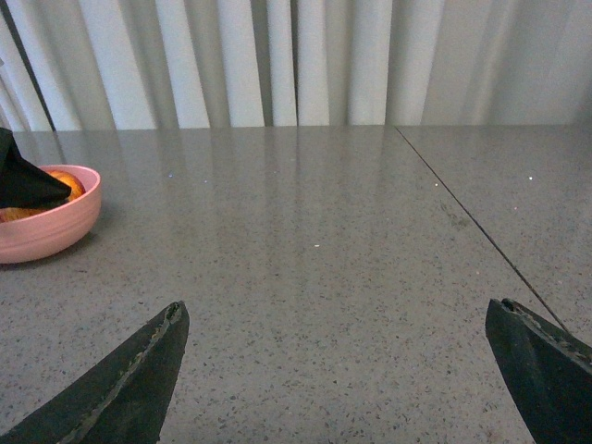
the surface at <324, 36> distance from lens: 64cm.
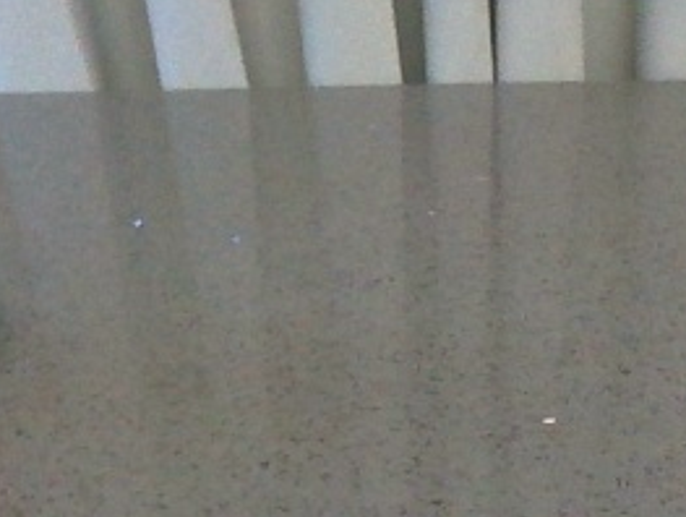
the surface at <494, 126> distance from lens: 65cm.
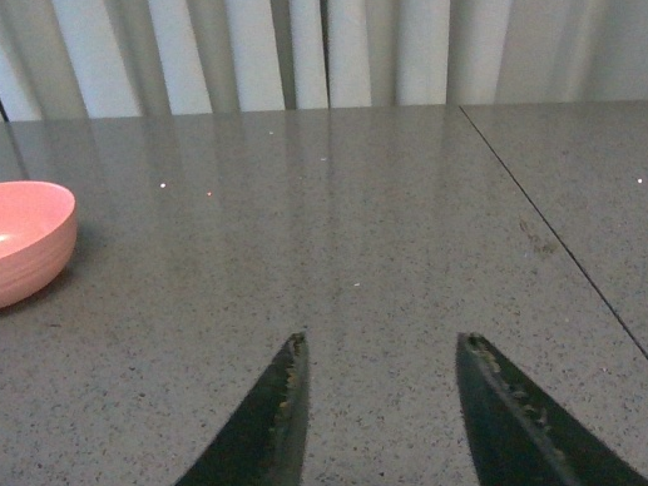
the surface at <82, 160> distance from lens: 60cm.
